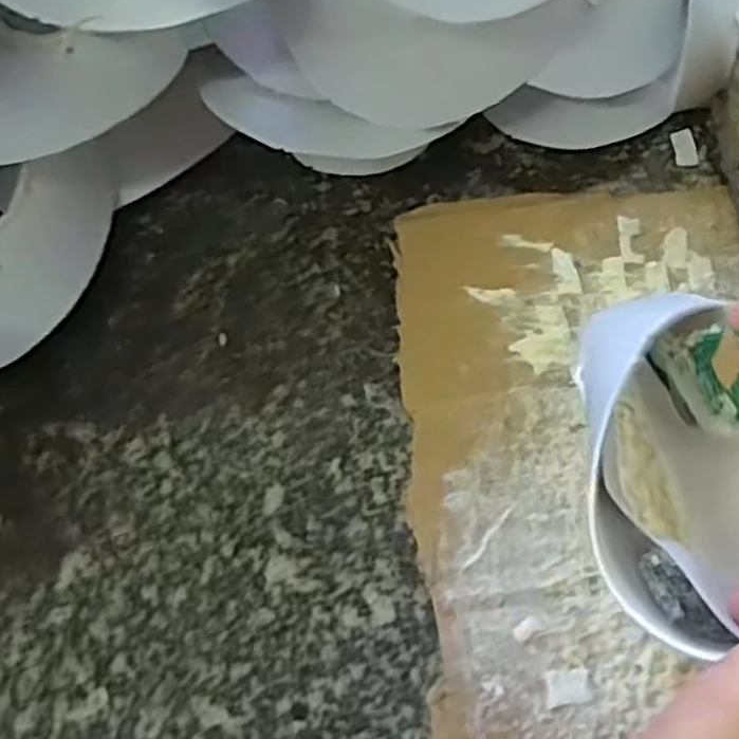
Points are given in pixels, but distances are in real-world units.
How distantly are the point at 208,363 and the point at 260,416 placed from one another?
0.118 ft

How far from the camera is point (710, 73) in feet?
1.247

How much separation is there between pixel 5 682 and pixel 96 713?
0.039 meters

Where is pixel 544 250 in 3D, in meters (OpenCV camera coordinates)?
(0.086, -0.059, 0.398)

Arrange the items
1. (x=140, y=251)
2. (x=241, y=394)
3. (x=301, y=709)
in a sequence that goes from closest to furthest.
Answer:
(x=301, y=709) → (x=241, y=394) → (x=140, y=251)

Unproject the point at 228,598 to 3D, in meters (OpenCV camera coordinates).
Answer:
(-0.052, 0.089, 0.373)

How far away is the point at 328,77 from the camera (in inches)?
15.12

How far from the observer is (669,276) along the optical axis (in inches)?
15.16

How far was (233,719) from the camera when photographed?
0.357m

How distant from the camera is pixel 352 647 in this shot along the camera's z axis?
14.03 inches

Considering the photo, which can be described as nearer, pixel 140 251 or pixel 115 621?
pixel 115 621

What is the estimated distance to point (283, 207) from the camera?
43.9cm

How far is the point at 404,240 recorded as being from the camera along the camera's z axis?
0.410 meters

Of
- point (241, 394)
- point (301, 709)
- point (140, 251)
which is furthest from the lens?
point (140, 251)

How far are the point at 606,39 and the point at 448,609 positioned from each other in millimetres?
276

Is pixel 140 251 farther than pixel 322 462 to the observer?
Yes

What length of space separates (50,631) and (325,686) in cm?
11.3

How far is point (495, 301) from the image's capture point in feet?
1.286

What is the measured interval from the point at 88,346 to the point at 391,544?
0.572 ft

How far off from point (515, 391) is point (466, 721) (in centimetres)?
13.2

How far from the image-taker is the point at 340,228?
430mm

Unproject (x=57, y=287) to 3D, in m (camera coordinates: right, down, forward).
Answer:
(-0.139, -0.042, 0.427)
